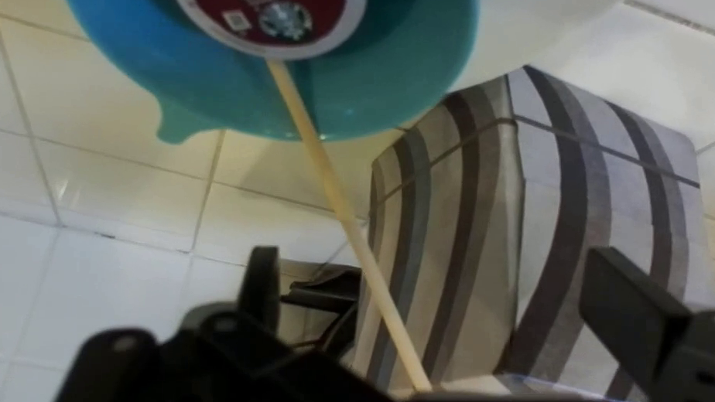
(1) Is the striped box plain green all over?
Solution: No, it isn't.
(2) Does the camera see the point at <90, 124> from a shorter distance than the point at <65, 247>?
Solution: yes
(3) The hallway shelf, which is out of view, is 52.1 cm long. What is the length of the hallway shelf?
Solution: 52.1 cm
(4) I want to know how far the spot at pixel <390, 89> is from the camera.
Solution: 16.3 centimetres
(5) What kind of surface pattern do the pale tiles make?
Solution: The pale tiles form a grid with thin, darker lines between them.
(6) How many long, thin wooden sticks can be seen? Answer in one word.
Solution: One
